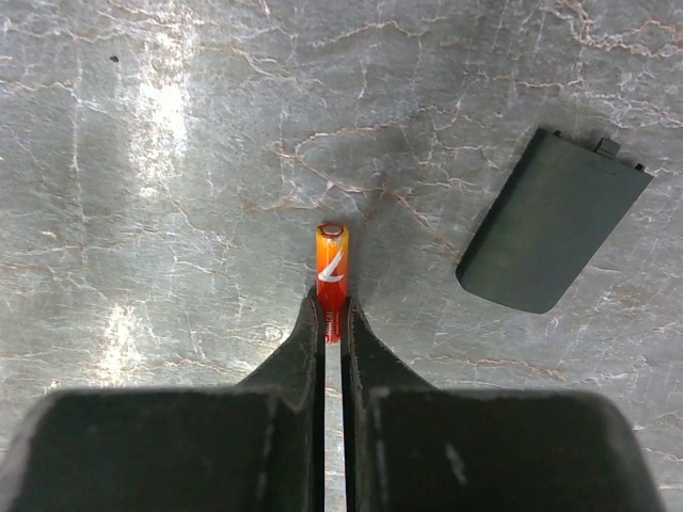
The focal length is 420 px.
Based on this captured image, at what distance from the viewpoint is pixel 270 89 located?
0.378 ft

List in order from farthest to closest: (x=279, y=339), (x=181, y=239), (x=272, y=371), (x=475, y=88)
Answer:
(x=279, y=339)
(x=181, y=239)
(x=475, y=88)
(x=272, y=371)

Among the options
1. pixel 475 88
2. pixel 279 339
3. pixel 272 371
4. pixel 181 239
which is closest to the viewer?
pixel 272 371

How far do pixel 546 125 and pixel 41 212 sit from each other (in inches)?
6.26

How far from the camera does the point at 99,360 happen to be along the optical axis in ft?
0.542

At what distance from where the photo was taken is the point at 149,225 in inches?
5.34

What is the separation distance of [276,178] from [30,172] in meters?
0.076

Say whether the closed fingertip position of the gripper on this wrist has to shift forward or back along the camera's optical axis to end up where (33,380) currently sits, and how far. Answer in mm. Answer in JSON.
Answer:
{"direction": "forward", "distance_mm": 21}

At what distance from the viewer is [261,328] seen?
157 millimetres

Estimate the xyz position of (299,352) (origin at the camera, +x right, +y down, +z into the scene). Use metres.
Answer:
(-0.009, 0.022, 0.095)

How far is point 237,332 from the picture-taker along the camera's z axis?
0.158 meters

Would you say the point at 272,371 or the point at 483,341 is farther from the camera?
the point at 483,341

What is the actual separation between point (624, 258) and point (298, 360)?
0.122 m

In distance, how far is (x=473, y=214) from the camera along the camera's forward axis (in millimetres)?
135

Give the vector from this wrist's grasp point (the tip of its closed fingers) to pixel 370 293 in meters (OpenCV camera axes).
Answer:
(0.013, -0.005, 0.000)

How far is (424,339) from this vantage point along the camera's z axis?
0.161 metres

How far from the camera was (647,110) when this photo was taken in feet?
0.388

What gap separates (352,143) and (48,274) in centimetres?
11.5

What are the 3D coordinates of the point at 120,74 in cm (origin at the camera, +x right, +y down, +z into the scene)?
(-6.0, -5.0, 11.3)

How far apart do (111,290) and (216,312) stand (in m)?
0.037

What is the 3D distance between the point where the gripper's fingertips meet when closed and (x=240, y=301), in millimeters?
34

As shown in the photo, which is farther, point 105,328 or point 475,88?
point 105,328

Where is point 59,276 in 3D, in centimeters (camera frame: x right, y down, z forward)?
(-9.9, 0.7, 14.5)

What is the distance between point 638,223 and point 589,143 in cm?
3.6

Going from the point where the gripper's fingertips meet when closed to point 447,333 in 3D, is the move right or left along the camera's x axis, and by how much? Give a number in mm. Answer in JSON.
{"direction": "right", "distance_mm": 43}

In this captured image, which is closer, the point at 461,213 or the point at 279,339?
the point at 461,213

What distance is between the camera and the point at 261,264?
0.143 m
